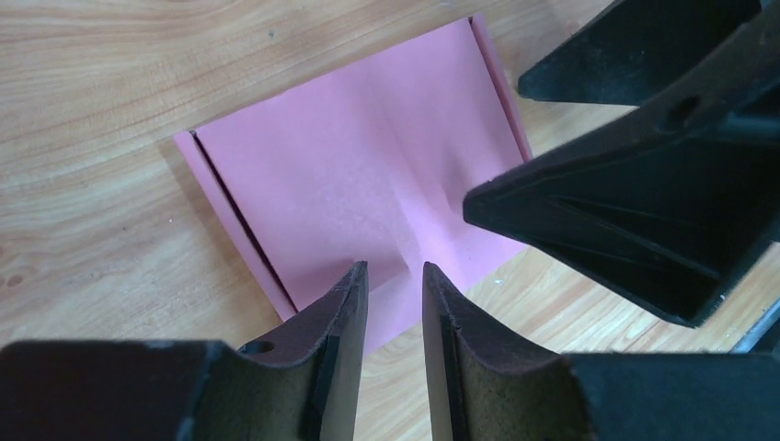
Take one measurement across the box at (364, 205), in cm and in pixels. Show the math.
True span ≈ 12.8 cm
Edges: (242, 255), (526, 140)
Apparent span = √((526 − 242)² + (255 − 140)²) = 306 px
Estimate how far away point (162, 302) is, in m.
0.149
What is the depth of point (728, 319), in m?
0.290
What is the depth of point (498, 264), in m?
0.182
